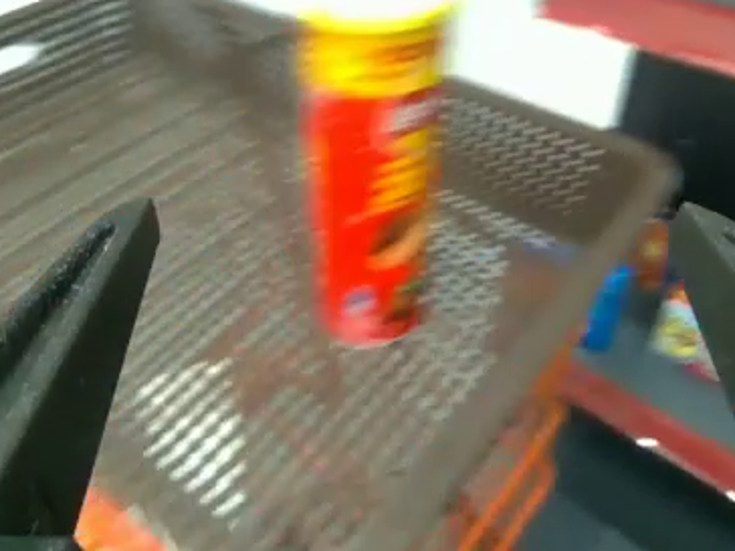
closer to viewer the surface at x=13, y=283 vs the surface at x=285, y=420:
the surface at x=285, y=420
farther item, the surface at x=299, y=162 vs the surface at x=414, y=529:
the surface at x=299, y=162
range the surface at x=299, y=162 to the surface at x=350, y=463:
25.0 centimetres
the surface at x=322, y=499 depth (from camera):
33.9 centimetres
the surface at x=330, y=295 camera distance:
38.2 centimetres
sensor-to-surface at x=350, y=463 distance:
35.0 centimetres
